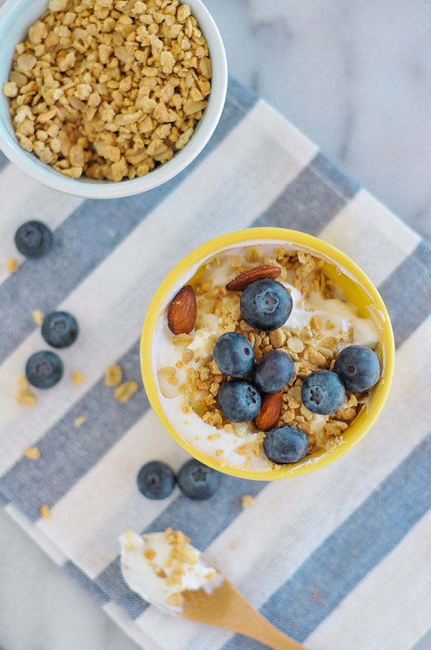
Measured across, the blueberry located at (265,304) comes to 19 mm.
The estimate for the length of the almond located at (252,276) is 21 mm.
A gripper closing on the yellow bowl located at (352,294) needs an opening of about 94 mm.
